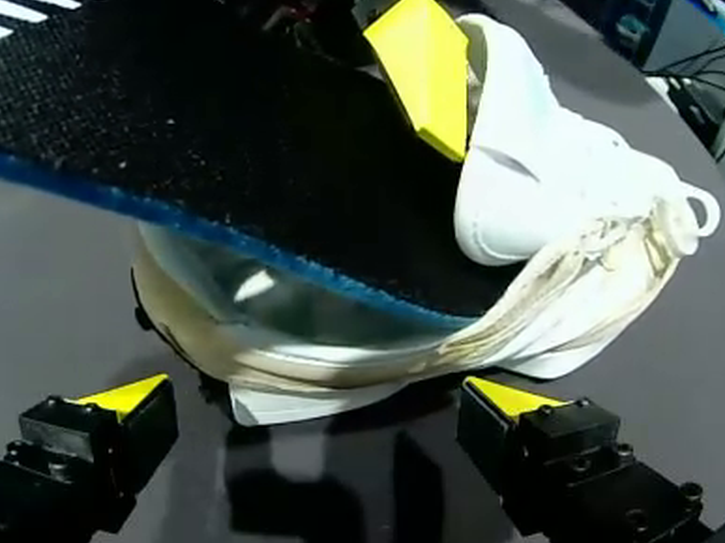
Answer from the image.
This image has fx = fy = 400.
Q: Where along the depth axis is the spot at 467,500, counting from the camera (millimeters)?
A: About 161 millimeters.
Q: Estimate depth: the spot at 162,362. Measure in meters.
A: It's roughly 0.188 meters from the lens.
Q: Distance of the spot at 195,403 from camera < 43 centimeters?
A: yes
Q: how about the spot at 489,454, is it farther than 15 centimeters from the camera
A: no
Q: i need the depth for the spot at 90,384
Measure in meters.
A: Roughly 0.178 meters from the viewpoint.
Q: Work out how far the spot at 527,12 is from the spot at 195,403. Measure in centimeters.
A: About 50.1 centimeters, straight-line.
